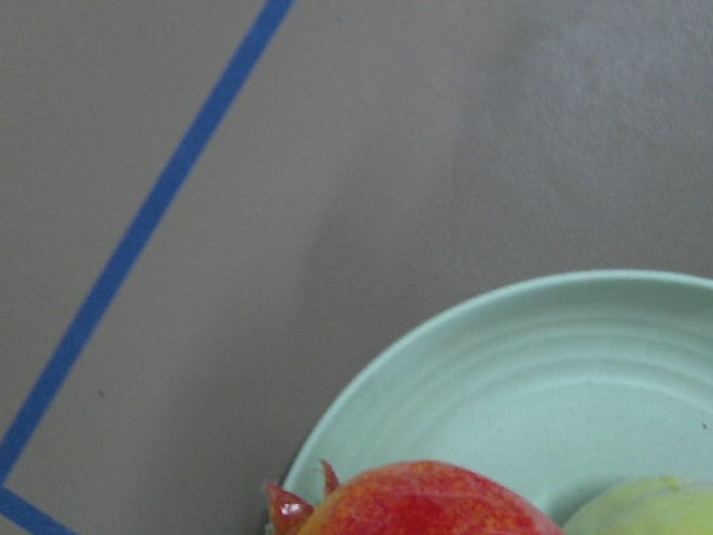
What's the distance from my viewpoint to the spot at column 330, row 255 (millimeters)? 233 mm
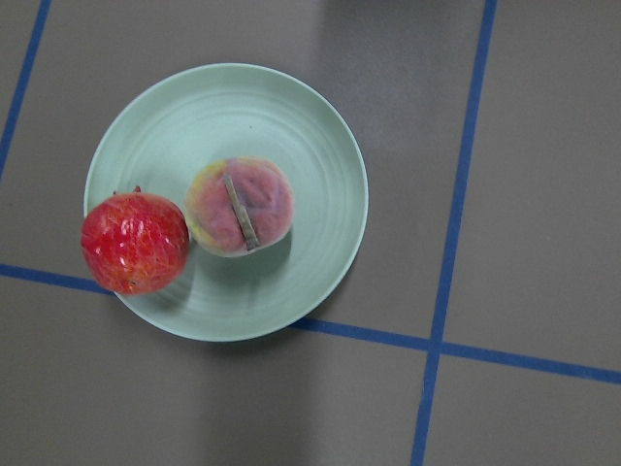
What's the distance from my viewpoint to the spot at column 597, row 407 (millimeters)? 358 mm
